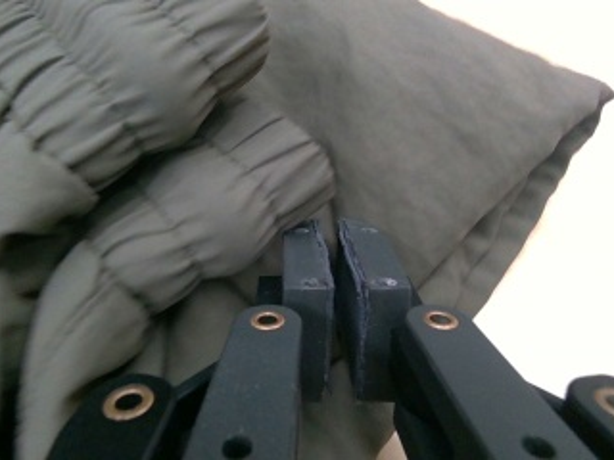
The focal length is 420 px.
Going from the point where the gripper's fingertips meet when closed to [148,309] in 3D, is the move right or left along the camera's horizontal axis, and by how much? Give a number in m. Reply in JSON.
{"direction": "left", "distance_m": 0.039}

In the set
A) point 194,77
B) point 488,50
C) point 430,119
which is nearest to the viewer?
point 194,77

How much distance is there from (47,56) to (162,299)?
0.056 metres

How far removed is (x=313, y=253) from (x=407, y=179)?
0.053m

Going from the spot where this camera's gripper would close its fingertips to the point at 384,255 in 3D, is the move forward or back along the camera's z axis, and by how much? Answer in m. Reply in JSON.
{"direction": "back", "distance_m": 0.024}

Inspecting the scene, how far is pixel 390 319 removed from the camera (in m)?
0.077

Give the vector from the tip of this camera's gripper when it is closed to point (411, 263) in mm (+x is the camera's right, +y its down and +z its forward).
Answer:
(23, 3, 2)

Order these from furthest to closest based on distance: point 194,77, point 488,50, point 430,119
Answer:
point 488,50
point 430,119
point 194,77

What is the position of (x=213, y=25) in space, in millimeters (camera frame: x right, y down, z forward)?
(-18, -39, 80)

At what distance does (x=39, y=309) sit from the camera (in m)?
0.089

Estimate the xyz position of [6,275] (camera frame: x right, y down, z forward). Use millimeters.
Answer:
(-67, 10, 90)

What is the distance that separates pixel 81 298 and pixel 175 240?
0.023 meters

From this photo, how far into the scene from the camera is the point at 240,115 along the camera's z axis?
103mm

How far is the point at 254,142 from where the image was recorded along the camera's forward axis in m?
0.097

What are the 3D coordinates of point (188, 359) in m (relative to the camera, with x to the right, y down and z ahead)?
(-0.026, 0.028, 0.091)

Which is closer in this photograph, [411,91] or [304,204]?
[304,204]

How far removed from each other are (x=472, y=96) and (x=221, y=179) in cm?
10.4

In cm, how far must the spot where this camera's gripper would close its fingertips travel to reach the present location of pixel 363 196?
2.3

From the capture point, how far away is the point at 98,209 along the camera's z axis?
0.307 ft

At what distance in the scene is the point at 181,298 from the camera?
0.295 feet

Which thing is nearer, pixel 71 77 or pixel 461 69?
pixel 71 77

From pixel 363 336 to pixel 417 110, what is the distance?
92 millimetres

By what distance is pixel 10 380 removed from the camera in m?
0.087

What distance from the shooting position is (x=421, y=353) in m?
0.065

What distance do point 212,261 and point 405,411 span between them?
0.047m

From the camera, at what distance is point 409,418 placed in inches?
2.69

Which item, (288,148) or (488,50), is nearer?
(288,148)
